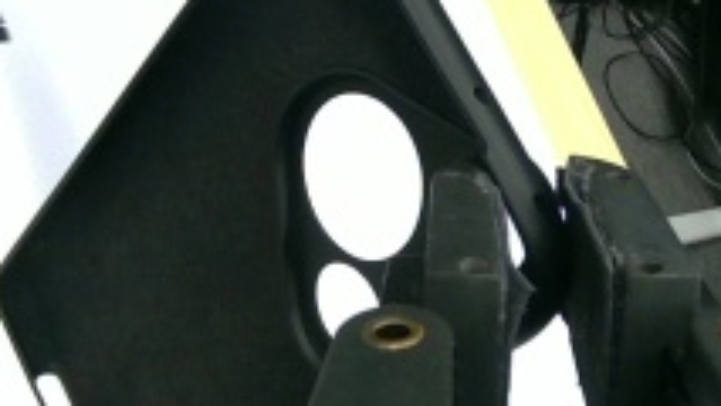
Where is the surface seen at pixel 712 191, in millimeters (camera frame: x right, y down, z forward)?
(878, -28, 1730)

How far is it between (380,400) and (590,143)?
19.11 inches

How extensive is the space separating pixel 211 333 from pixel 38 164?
7.09 inches

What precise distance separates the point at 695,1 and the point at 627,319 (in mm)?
2117

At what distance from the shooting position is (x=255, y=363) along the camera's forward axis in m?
0.142

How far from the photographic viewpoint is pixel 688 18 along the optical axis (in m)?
1.940

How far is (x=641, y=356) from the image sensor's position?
0.072 meters

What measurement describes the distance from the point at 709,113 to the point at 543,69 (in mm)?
1309

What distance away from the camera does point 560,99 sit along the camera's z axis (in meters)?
0.517

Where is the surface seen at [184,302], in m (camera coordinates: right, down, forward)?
(-0.034, 0.020, 0.155)

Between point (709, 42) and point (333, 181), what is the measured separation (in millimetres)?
1687

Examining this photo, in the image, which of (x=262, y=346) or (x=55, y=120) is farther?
(x=55, y=120)

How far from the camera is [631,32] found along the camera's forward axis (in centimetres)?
186.9

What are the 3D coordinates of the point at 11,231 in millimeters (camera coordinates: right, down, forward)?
(-123, 10, 285)

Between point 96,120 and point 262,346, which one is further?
point 96,120

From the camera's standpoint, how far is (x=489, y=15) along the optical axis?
0.486 m

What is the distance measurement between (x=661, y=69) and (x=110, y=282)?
1924 millimetres

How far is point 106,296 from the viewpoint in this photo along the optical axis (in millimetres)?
177

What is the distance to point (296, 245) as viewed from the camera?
0.397ft

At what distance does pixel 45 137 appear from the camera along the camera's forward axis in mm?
306
